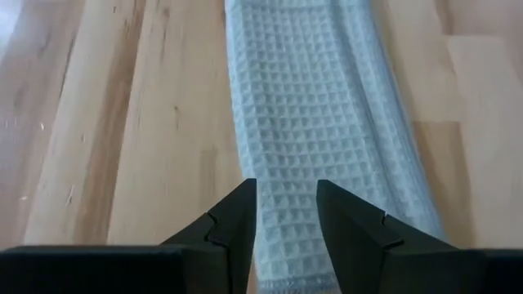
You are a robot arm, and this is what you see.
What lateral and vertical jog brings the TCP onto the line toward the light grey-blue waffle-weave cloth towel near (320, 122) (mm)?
right by 24 millimetres, up by 17 millimetres
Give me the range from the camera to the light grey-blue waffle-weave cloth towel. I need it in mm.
158 millimetres
